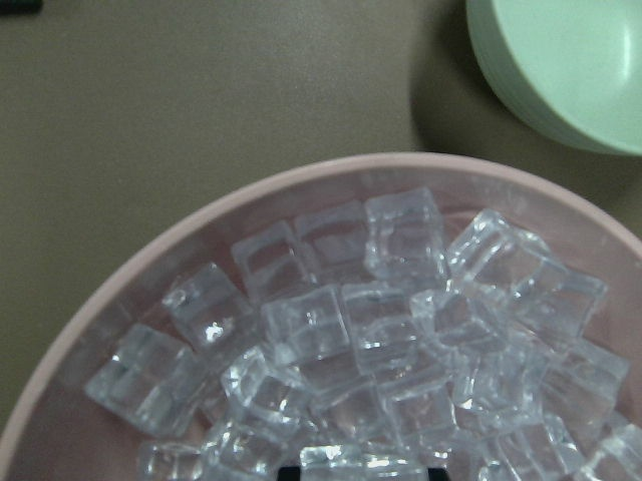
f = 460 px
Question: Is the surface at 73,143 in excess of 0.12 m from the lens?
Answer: Yes

